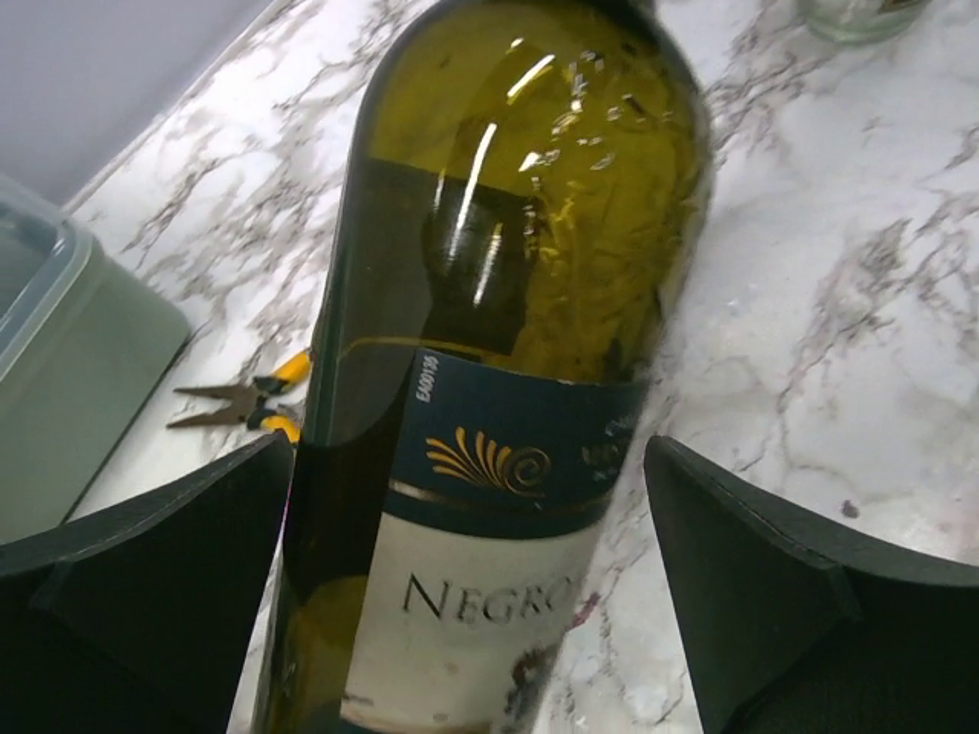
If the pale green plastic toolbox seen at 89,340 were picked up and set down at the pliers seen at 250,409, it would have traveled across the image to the right.
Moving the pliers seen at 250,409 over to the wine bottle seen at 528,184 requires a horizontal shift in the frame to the right.
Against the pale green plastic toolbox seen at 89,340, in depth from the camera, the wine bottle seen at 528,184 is closer.
